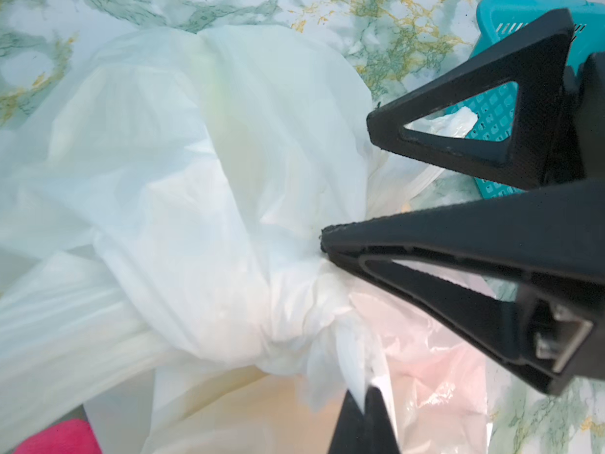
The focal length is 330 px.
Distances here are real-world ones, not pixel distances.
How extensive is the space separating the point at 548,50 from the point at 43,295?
6.01 inches

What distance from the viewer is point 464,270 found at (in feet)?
0.24

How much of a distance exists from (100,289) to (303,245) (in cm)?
5.2

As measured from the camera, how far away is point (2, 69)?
0.24 meters

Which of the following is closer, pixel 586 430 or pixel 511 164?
pixel 511 164

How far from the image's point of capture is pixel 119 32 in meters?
0.27

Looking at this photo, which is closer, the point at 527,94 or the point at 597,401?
the point at 527,94

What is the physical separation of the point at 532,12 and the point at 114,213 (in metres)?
0.36

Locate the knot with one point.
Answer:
[308,309]

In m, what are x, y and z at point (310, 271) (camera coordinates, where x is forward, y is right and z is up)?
(0.096, 0.003, -0.011)

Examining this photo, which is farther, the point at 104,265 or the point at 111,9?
the point at 111,9

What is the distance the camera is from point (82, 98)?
0.401 feet

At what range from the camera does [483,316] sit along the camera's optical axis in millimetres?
92

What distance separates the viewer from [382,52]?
338mm

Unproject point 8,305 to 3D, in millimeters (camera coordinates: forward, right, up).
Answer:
(90, -65, -16)

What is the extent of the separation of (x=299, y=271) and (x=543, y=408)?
1.037ft

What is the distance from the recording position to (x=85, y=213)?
9.0cm

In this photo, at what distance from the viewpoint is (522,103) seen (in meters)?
0.10

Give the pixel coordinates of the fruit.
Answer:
(425,345)
